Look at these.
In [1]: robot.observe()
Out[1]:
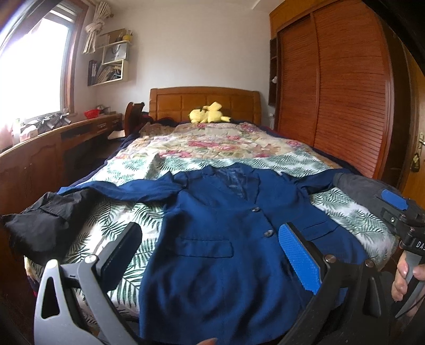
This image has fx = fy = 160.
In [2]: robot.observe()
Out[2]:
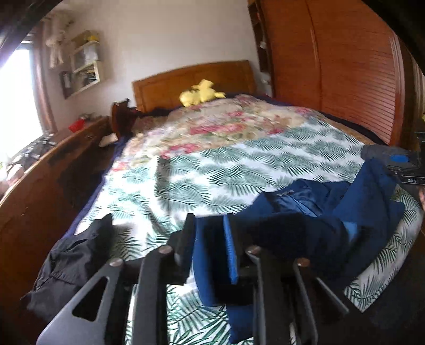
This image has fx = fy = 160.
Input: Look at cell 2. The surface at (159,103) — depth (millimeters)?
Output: About 1681mm.
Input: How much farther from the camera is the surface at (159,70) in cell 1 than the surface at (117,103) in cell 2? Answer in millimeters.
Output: 718mm.
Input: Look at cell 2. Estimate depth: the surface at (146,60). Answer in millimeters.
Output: About 1469mm.
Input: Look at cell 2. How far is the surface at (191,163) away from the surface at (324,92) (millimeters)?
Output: About 1125mm.
